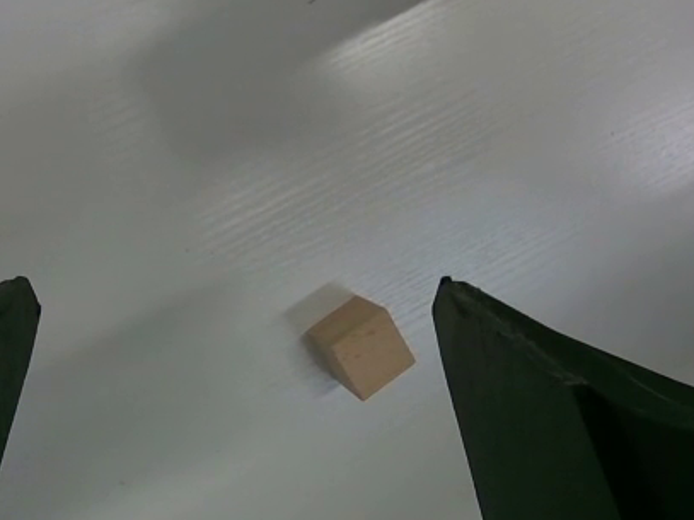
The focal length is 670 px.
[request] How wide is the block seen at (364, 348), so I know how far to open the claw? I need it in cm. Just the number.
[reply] 3.3
